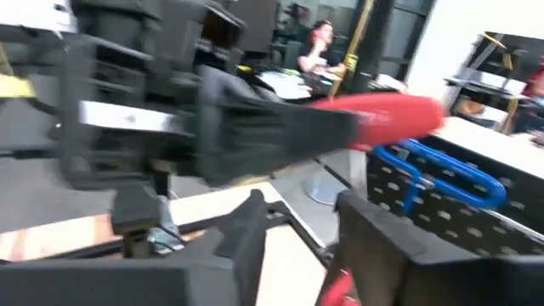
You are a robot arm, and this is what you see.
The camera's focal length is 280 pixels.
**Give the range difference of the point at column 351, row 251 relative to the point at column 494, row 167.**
About -12.4cm.

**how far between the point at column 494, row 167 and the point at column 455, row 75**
About 321.5cm.

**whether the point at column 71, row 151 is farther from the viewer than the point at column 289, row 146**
No.

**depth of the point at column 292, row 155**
About 13.5cm.

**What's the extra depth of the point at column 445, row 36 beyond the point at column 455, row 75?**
About 140.2cm.

